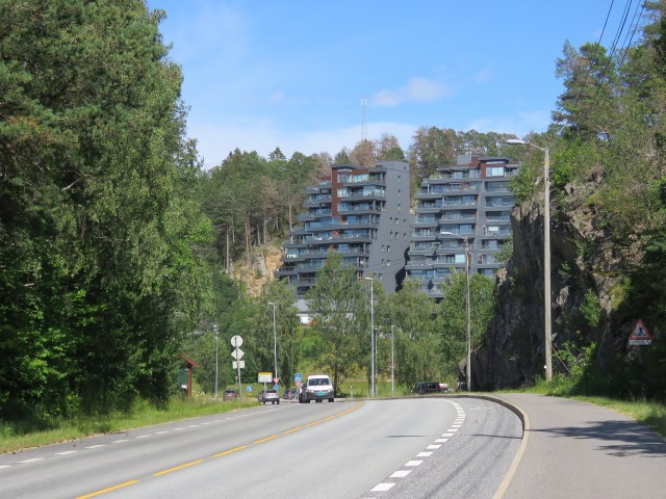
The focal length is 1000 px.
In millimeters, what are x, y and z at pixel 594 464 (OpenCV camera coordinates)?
(3694, 3033, 14047)

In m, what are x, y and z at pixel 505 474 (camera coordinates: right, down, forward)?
(2.36, 3.08, 13.62)

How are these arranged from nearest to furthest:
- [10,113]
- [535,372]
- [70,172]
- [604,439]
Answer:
[604,439] < [10,113] < [70,172] < [535,372]

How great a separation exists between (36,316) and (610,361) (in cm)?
2094

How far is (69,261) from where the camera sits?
93.2 ft

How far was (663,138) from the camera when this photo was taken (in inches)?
1288

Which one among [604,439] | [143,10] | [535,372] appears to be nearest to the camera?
[604,439]

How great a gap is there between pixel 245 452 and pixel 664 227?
16798 millimetres

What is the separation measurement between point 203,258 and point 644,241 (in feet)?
65.9

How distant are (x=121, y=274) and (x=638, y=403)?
1599cm

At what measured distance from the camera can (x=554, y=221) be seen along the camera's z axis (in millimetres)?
53062

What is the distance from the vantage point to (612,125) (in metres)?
50.4

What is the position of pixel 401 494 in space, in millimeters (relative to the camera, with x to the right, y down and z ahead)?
(821, 2953, 11992)

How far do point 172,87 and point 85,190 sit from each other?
11.0 meters

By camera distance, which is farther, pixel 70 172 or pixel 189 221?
pixel 189 221

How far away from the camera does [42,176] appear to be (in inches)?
916

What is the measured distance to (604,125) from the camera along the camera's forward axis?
53.8m

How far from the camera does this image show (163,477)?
48.6 feet

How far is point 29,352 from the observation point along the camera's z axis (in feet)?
88.3

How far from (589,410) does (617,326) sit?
446 inches

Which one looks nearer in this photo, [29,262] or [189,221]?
[29,262]

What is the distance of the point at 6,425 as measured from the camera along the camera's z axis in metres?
24.1

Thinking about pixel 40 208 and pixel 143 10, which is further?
pixel 143 10
